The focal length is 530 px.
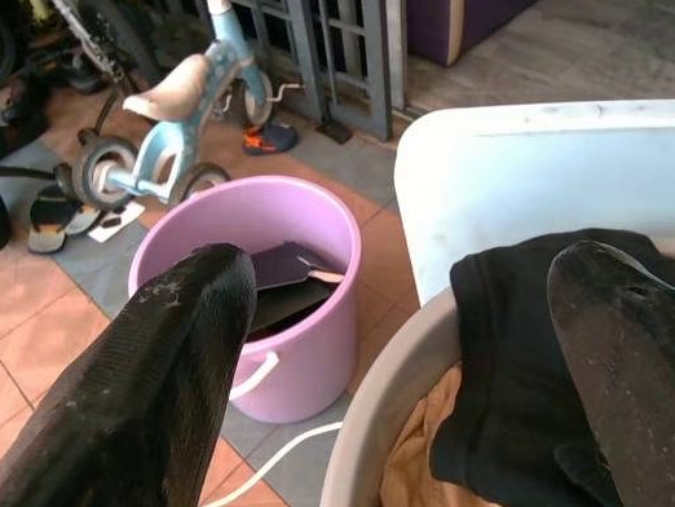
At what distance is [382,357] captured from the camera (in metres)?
0.266

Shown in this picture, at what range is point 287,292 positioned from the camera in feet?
2.533

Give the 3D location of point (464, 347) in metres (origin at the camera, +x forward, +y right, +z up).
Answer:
(0.285, 0.070, -0.051)

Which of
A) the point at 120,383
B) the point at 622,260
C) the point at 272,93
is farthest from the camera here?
the point at 272,93

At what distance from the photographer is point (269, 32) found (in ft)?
4.269

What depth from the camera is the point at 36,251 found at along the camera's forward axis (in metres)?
1.159

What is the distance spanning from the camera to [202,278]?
80 mm

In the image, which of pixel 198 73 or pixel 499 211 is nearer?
pixel 499 211

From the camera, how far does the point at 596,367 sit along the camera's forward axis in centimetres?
8.1

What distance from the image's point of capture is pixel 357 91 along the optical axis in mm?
1267

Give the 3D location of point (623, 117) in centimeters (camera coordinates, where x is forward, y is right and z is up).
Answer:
(29.0, 16.6, 7.9)

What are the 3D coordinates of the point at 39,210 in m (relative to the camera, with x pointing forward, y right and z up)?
(1.218, -0.671, 0.098)

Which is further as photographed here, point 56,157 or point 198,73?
point 56,157

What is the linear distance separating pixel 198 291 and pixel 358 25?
1.159m

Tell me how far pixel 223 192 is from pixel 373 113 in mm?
531

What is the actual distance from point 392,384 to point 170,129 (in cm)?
98.6

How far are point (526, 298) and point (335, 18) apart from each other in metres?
1.033

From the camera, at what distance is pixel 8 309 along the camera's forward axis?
3.575 feet

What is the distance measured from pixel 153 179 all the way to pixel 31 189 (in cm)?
38.2

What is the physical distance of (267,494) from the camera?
79.8cm

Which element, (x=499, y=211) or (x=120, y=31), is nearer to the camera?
(x=499, y=211)

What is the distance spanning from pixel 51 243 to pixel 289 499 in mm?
767

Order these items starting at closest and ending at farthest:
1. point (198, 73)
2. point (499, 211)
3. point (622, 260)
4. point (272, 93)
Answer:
point (622, 260) < point (499, 211) < point (198, 73) < point (272, 93)
